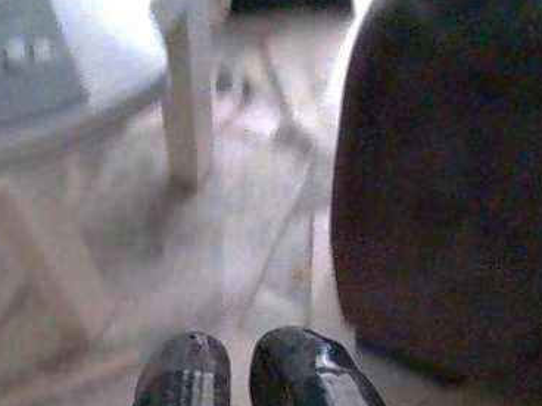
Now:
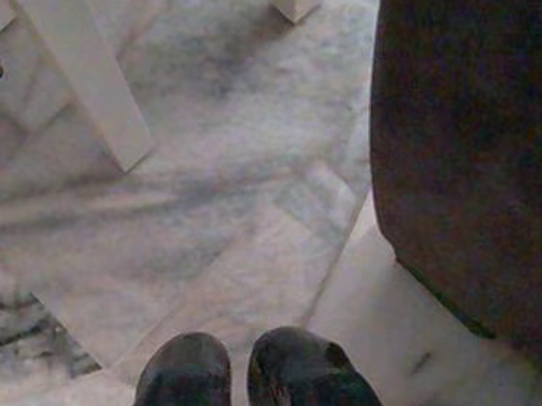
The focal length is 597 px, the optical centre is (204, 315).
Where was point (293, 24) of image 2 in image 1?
[197, 187]
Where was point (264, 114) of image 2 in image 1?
[200, 261]
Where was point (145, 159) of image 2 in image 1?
[109, 324]
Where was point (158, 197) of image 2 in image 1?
[131, 357]
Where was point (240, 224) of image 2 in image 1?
hidden
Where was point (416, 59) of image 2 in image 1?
[379, 183]
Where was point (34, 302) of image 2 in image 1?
out of view
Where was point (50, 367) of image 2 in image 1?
out of view
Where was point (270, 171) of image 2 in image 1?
[222, 306]
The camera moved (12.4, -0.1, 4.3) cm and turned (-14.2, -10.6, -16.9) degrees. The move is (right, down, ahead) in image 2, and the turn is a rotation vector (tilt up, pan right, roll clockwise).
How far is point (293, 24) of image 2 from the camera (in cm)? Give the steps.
Same point in image 1: (197, 187)
Lens distortion: small
Without the rotation = (197, 187) rotated by (14.2, 10.6, 16.9) degrees = (378, 38)
Shift in x = 378 - 293 = 85 px
Pixels from centre = 378 - 204 = 174 px
Depth = (focal length * move right - pixels from centre * move ahead) / shift = (597 * 12.4 - 174 * 4.3) / 85 = (7402.8 - 748.2) / 85 = 6654.6 / 85 = 78.3 cm
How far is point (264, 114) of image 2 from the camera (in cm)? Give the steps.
Same point in image 1: (200, 261)
Lens distortion: small
Without the rotation = (200, 261) rotated by (14.2, 10.6, 16.9) degrees = (354, 123)
Shift in x = 354 - 264 = 90 px
Pixels from centre = 354 - 204 = 150 px
Depth = (focal length * move right - pixels from centre * move ahead) / shift = (597 * 12.4 - 150 * 4.3) / 90 = (7402.8 - 645) / 90 = 6757.8 / 90 = 75.1 cm
